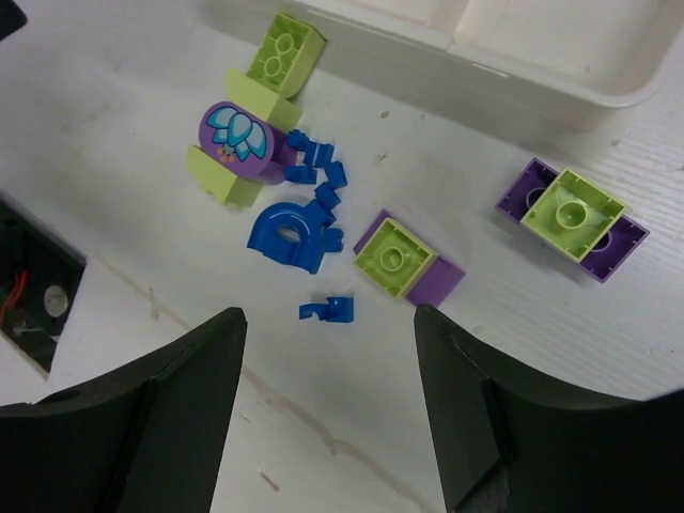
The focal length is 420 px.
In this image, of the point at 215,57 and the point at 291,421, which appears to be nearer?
the point at 291,421

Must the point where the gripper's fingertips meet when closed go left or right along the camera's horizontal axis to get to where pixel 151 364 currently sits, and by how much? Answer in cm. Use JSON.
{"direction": "left", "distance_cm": 3.7}

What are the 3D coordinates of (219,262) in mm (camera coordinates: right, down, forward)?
(-93, 2, 316)

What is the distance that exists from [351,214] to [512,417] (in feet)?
0.723

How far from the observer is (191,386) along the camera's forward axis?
3.84 inches

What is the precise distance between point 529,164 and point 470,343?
14.5cm

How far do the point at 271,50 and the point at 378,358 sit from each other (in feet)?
0.711

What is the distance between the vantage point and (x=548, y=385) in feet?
0.251

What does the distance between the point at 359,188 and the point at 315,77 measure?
0.276ft

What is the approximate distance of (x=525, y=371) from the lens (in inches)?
3.39

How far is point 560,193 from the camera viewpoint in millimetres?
195

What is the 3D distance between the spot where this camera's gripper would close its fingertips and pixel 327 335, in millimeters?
136

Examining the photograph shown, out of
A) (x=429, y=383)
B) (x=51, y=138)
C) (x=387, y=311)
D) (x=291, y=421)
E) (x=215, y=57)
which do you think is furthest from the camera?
(x=51, y=138)

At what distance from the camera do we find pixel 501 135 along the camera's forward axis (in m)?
0.240

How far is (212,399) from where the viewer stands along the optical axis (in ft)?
0.367

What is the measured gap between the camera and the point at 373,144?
0.270 metres

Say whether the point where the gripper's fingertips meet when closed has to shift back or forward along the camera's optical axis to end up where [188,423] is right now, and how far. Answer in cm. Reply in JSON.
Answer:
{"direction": "back", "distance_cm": 5.3}

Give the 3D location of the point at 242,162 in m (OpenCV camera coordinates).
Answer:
(-0.065, -0.062, 0.271)

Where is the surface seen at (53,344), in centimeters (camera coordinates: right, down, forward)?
(-26.8, 7.9, 38.7)

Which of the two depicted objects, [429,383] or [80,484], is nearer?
[80,484]

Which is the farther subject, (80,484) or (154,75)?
(154,75)

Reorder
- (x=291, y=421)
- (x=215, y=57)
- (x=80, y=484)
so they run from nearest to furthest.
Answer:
(x=80, y=484)
(x=291, y=421)
(x=215, y=57)

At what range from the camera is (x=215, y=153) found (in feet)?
0.914

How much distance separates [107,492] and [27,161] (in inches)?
17.86

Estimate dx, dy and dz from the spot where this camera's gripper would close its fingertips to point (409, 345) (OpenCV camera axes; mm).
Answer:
(46, 34, 111)

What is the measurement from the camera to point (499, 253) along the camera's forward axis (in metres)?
0.241

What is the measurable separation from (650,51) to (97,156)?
1.310 feet
